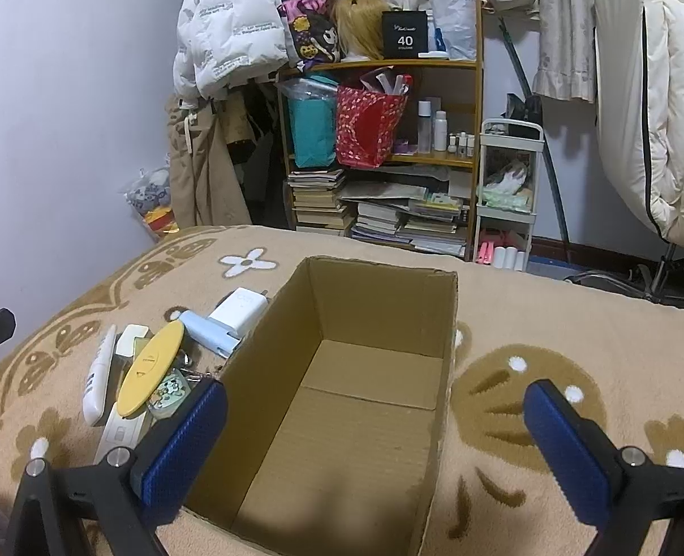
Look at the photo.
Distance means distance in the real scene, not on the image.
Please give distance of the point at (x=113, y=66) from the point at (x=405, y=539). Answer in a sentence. They're about 163.3 centimeters apart.
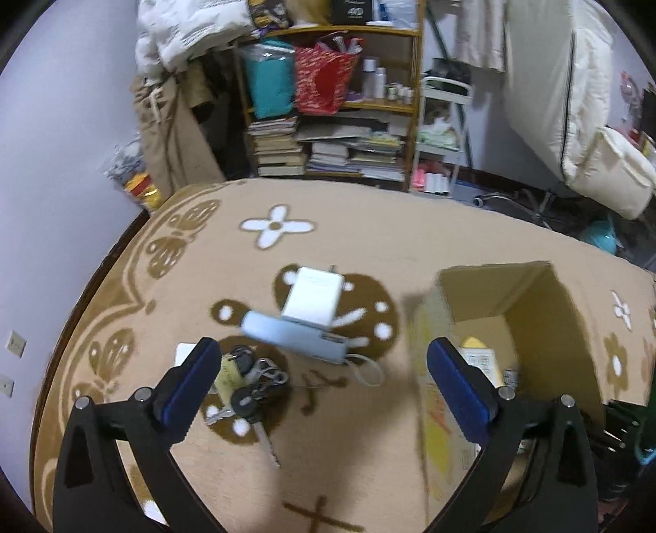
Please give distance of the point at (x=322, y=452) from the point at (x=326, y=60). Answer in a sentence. They're about 95.0 centimeters apart.
